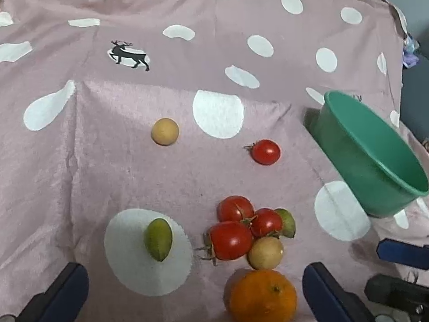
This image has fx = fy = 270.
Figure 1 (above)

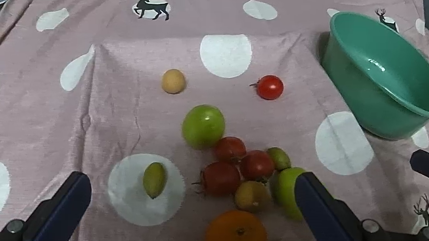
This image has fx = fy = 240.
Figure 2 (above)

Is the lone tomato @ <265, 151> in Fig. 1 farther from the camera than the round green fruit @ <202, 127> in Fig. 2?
Yes
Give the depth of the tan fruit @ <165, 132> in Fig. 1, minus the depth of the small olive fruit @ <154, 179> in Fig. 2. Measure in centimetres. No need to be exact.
6
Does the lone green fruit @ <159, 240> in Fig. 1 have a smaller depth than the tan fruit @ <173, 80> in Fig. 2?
Yes
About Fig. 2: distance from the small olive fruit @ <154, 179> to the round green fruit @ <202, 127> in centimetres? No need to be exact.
6
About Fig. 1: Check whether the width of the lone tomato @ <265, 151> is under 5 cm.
Yes
